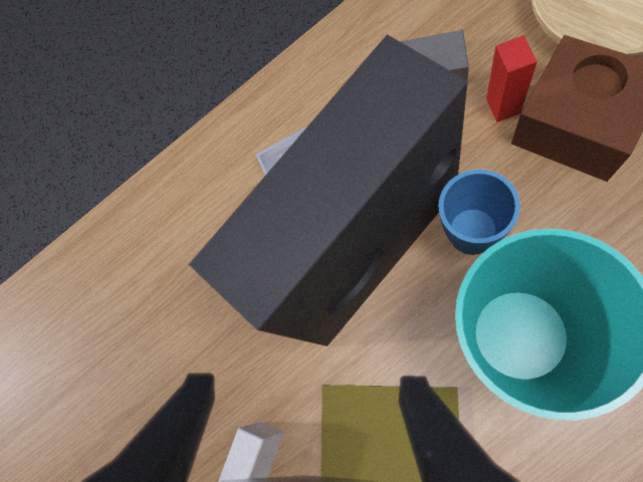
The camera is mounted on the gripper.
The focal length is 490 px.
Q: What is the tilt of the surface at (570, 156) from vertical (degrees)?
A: 0°
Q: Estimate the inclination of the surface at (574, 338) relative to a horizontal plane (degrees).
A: 82°
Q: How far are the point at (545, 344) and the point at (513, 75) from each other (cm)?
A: 16.9 centimetres
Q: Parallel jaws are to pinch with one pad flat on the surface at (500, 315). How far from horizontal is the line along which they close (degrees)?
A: 90°
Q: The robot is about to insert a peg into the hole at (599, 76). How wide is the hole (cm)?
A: 3.1 centimetres
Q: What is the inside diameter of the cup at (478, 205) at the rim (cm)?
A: 4.0 centimetres
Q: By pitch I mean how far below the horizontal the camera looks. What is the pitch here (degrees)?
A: 70°
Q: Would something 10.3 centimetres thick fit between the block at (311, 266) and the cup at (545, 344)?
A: no
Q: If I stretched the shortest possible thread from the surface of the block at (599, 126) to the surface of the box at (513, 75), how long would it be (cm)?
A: 0.4 centimetres
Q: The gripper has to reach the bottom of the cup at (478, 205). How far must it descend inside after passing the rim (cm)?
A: 5.1 centimetres
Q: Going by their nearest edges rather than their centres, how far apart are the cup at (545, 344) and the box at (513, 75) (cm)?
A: 11.4 centimetres
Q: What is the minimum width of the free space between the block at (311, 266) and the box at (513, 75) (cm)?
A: 5.8 centimetres
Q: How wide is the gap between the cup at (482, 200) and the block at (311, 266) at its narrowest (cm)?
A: 0.4 centimetres
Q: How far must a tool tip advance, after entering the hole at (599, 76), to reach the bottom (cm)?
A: 1.1 centimetres
